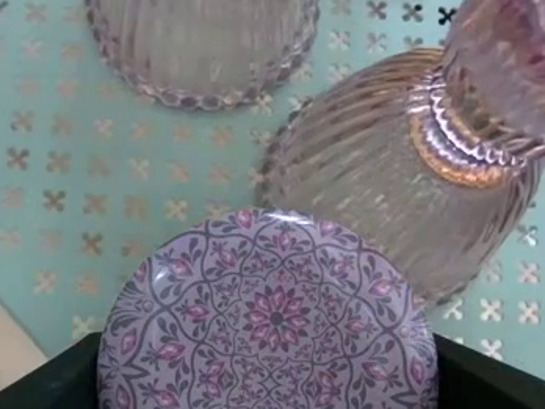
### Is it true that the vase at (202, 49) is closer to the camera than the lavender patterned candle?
no

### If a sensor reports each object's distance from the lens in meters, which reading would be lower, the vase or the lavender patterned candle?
the lavender patterned candle

